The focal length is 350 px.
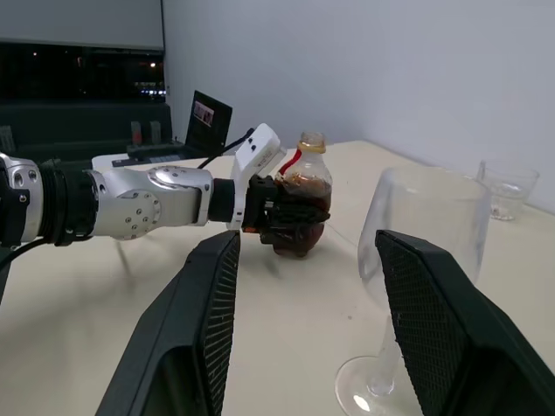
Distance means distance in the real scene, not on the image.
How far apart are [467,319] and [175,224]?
0.328 m

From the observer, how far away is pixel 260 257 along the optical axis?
18.55 inches

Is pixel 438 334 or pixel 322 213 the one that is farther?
pixel 322 213

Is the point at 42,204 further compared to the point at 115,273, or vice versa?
the point at 115,273

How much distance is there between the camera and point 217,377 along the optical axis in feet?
0.223

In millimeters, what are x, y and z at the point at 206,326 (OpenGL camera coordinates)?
(-13, -21, -62)

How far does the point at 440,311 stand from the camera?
0.220 feet

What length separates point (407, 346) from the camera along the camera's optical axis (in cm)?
8.1

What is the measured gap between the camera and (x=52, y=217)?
278 mm

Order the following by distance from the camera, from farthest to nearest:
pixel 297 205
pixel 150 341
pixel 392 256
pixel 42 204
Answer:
1. pixel 297 205
2. pixel 42 204
3. pixel 392 256
4. pixel 150 341

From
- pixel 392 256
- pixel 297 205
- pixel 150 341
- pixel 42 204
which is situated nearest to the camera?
pixel 150 341

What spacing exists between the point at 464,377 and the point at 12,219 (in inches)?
11.95

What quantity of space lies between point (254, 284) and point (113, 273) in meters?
0.168

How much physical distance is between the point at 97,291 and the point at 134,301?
4.6 cm

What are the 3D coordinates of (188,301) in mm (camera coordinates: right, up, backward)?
(-17, -18, -66)

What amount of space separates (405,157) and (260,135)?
0.633 metres

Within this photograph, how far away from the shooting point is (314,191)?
0.409m

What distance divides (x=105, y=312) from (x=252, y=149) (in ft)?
0.754

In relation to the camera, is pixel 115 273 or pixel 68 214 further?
pixel 115 273

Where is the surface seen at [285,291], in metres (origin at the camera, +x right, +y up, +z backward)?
(0.009, -0.098, -0.413)

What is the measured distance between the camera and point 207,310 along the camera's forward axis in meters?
0.064

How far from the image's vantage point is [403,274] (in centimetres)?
8.5

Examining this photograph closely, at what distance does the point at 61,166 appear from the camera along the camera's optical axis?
0.958ft
